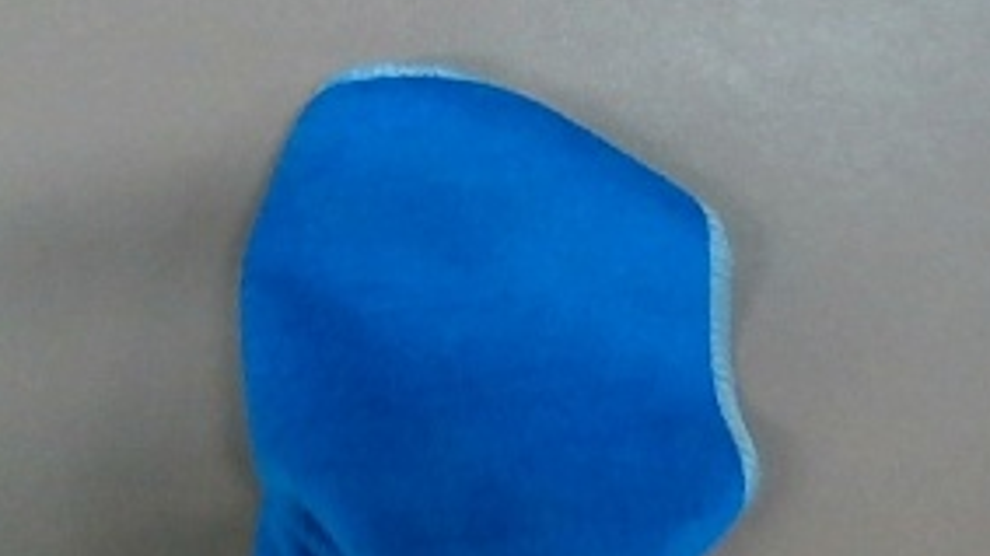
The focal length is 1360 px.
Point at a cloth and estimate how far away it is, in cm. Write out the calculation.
Position in the image: (501, 438)
Edge pixels: (260, 481), (753, 451)
Apparent span = √((753 - 260)² + (481 - 451)²) = 494 px
True span ≈ 13.8 cm
Depth = focal length · true span / apparent span = 1360 · 13.8 / 494 = 38.0 cm
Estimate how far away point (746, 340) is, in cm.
39.6
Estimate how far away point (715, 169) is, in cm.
38.8
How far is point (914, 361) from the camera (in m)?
0.395
